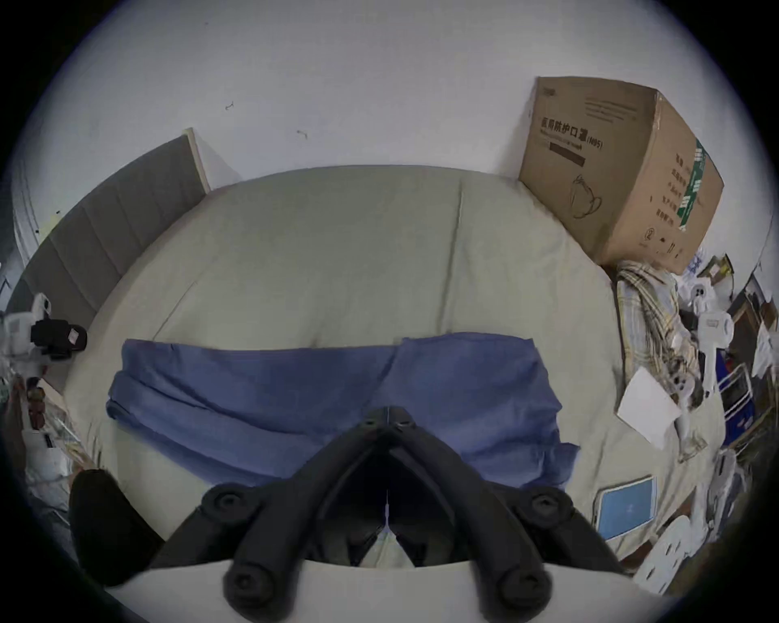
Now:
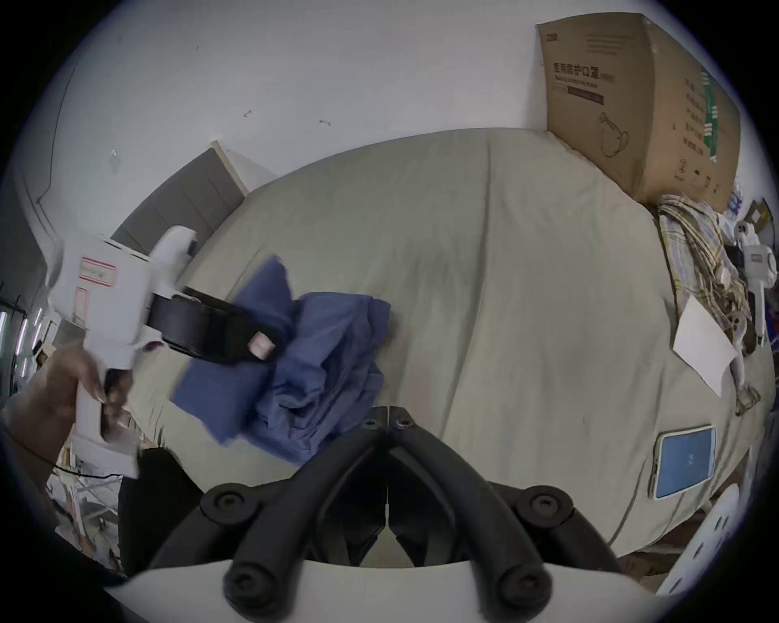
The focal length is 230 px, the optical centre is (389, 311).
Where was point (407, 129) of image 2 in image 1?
[382, 157]
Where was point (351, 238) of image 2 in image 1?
[308, 270]
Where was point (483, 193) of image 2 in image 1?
[448, 241]
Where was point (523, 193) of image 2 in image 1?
[488, 246]
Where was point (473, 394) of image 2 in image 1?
hidden
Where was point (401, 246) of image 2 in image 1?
[359, 289]
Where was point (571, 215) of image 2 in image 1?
[532, 275]
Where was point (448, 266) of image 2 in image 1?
[407, 319]
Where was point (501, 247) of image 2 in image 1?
[461, 304]
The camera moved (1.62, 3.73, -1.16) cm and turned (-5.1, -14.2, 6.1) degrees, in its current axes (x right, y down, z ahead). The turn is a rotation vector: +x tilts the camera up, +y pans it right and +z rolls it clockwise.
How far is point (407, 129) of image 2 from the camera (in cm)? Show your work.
Same point in image 1: (382, 157)
Lens distortion: too large to triangulate
Depth by eye ≈ 73.9 cm
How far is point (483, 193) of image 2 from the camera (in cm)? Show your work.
Same point in image 1: (448, 241)
Lens distortion: too large to triangulate
Depth by eye ≈ 37.6 cm
